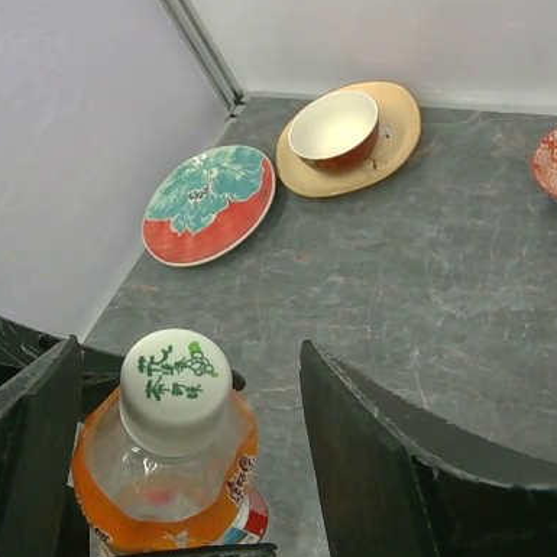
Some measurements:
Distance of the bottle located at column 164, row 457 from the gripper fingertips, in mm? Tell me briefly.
Distance is 35 mm.
